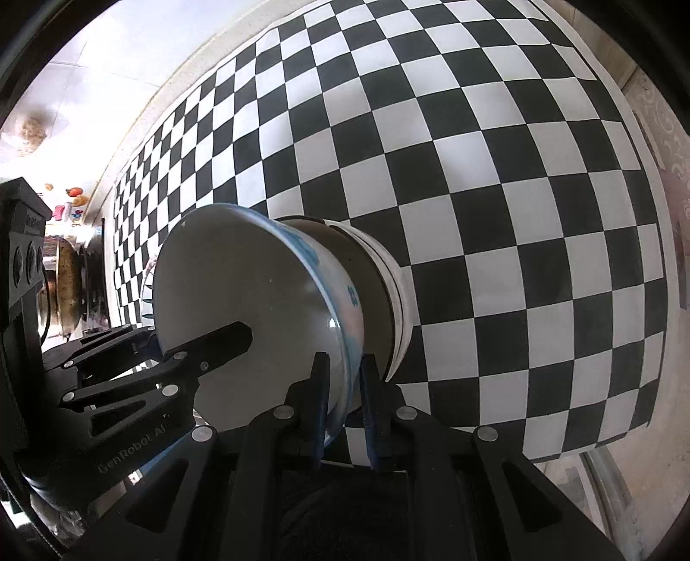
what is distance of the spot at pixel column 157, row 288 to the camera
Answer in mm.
It's 119 mm away.
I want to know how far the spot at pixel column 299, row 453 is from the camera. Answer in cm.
I'd say 6.4 cm.
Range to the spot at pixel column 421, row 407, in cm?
About 19.8 cm from the camera.
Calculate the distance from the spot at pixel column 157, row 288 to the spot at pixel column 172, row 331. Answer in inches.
approx 1.1 in
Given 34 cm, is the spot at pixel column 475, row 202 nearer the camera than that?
Yes.
